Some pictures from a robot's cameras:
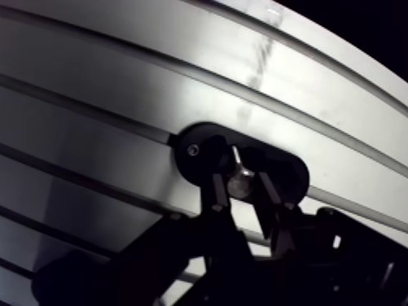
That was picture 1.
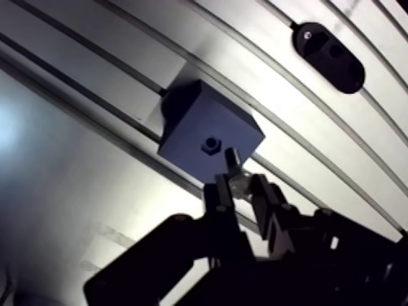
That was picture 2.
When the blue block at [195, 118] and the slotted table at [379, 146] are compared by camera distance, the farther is the slotted table.
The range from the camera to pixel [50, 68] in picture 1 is 19.6 cm.
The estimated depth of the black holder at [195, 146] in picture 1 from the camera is 21.2 cm.
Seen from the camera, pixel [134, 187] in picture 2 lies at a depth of 37.5 cm.
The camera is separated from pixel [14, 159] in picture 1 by 20.5 cm.
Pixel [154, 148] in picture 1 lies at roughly 21.7 cm from the camera.
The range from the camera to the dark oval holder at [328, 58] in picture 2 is 30.0 cm.
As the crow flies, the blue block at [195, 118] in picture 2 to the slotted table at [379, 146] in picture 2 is 26.1 cm.
